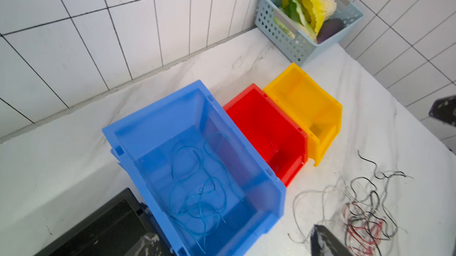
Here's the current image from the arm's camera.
Q: If an object at the centre and the pale blue basket @ column 300, row 48 were listed from right to left, would the pale blue basket @ column 300, row 48 be listed after or before the centre object? Return JSON.
A: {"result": "before"}
Q: Would the pale blue basket @ column 300, row 48 get closer to the centre if the camera's view shifted left? Return JSON.
A: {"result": "no"}
Q: If the yellow bin @ column 298, row 95 were pushed a little toward the left edge of the frame, would it get farther from the centre? Return JSON.
A: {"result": "no"}
